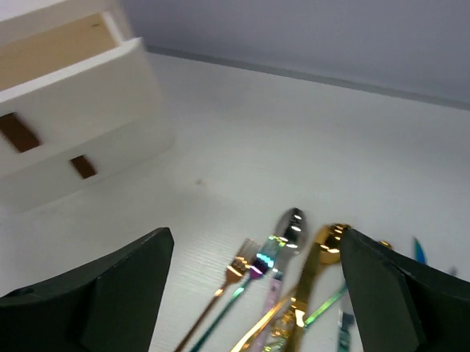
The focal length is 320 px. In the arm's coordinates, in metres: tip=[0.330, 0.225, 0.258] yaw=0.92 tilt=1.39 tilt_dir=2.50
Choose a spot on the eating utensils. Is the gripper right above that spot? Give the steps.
Eating utensils: at (277, 305)
Spot straight below the gripper: (266, 320)
Gap right in the image ~ 0.012 m
Gap up in the image ~ 0.018 m
Image right, in the arm's axes = (cos(yaw), sin(yaw)) = (cos(0.92), sin(0.92)) = (0.606, 0.796)
Image up, in the arm's axes = (-sin(yaw), cos(yaw)) = (-0.796, 0.606)
Move = gap right * image right + gap up * image up = 0.012 * (0.606, 0.796) + 0.018 * (-0.796, 0.606) = (-0.007, 0.020) m
New position = tip + move = (0.330, 0.225) + (-0.007, 0.020) = (0.323, 0.245) m
Distance to move = sqrt((-0.007)**2 + 0.020**2) = 0.021 m
Lined up (within 0.02 m)? 0.021 >= 0.02, so no
